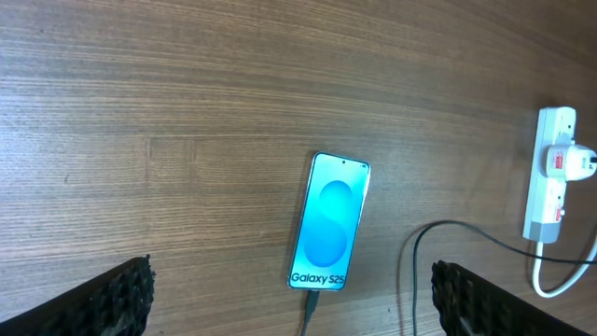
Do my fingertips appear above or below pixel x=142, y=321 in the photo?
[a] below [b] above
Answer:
b
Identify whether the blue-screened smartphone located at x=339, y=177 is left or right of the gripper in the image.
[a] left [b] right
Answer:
b
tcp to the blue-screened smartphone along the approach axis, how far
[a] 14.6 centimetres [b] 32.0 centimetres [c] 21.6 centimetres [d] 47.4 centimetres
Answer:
c
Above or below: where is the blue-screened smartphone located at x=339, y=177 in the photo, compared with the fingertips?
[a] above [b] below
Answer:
a
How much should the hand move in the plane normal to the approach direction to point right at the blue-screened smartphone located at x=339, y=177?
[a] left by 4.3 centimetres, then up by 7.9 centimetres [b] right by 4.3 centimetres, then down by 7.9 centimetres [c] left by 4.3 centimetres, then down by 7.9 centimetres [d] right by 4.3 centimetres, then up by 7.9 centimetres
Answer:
b
